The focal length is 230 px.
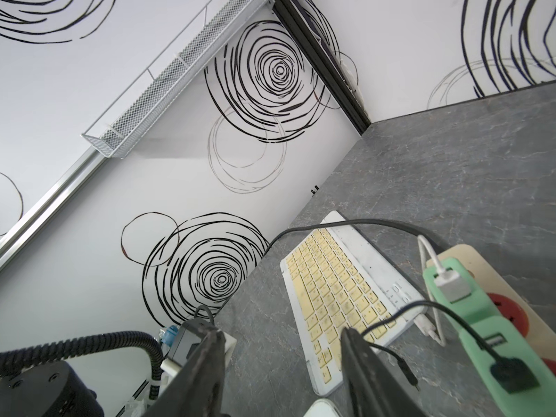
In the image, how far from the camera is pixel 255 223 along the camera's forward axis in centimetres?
60.6

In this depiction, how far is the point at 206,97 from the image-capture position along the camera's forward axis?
530 mm

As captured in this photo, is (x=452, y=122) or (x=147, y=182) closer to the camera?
(x=452, y=122)

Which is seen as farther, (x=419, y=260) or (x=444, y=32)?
(x=444, y=32)

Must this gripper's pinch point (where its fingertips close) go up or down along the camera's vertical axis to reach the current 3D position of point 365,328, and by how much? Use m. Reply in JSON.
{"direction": "down", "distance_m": 0.072}

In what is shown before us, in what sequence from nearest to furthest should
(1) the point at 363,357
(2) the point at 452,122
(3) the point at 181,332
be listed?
(1) the point at 363,357
(3) the point at 181,332
(2) the point at 452,122

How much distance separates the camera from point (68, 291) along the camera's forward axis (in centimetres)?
49.8

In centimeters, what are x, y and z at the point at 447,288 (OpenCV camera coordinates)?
(10.2, 4.5, 13.9)

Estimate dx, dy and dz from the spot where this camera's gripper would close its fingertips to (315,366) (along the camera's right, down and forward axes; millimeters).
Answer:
(42, 121, 176)

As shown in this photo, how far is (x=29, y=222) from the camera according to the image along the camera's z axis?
1.450 ft

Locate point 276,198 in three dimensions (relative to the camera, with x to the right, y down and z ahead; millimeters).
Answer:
(-3, -25, 613)

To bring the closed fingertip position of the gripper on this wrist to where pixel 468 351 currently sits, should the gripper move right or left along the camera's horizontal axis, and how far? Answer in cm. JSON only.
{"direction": "right", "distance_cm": 10.1}

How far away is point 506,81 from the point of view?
351 mm

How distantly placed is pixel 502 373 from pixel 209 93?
58.8 centimetres

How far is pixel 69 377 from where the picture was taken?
0.175 meters

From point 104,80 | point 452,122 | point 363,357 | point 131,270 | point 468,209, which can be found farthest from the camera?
point 131,270

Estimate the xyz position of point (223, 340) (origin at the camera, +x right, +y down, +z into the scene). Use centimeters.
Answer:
(-2.3, 5.2, 10.0)

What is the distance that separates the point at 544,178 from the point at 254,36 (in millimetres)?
565

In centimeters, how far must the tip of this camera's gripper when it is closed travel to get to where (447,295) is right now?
11.1

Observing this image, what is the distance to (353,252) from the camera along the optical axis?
34.0 cm

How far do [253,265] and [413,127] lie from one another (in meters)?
0.468

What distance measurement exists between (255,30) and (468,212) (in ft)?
1.799

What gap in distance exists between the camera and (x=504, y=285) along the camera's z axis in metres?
0.172

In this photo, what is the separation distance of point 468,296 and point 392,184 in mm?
269

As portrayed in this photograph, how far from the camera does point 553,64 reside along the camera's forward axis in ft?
0.993

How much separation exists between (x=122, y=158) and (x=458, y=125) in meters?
0.589

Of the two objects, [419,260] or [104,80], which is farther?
[104,80]
